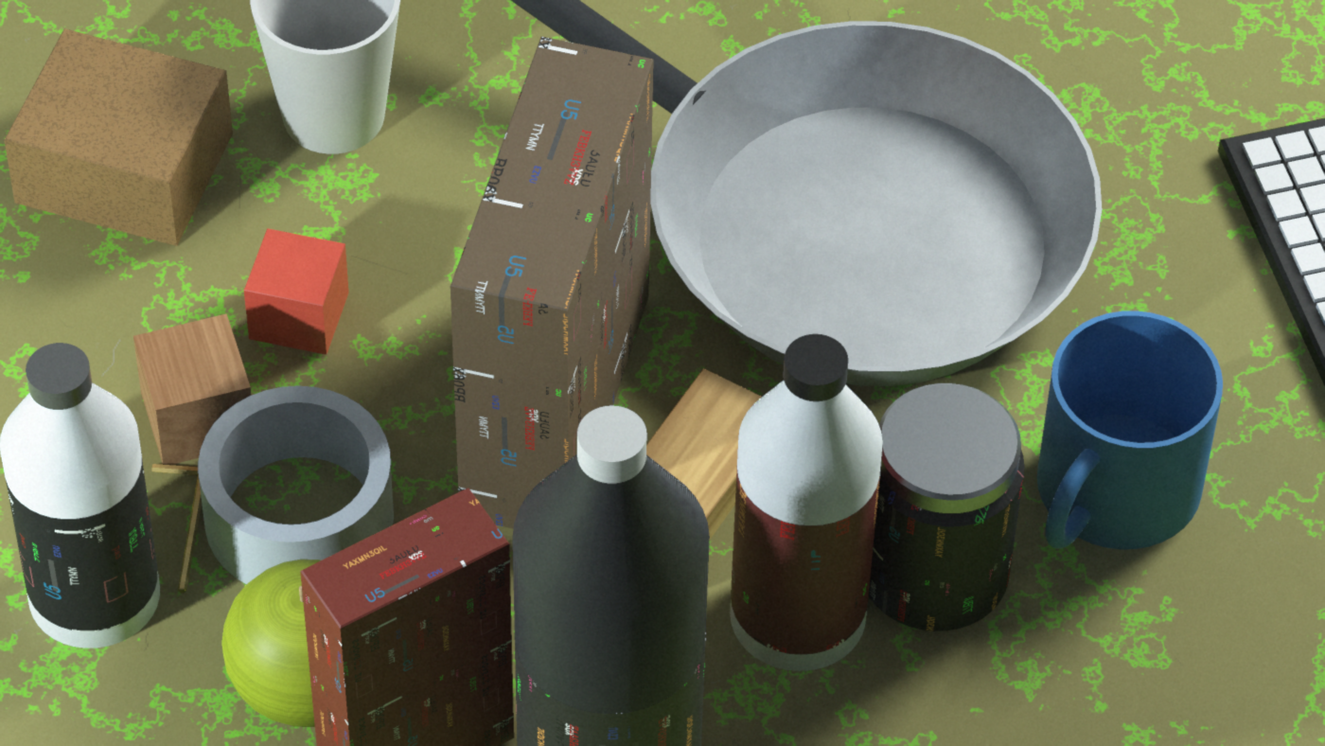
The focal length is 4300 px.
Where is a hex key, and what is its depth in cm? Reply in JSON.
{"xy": [192, 521], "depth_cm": 219.8}
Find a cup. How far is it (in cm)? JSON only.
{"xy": [328, 67], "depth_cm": 227.7}
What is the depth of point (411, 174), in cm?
234.2
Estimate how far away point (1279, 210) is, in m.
2.314
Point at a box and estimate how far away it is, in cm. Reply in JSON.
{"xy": [119, 136], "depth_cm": 228.4}
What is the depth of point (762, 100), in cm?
235.2
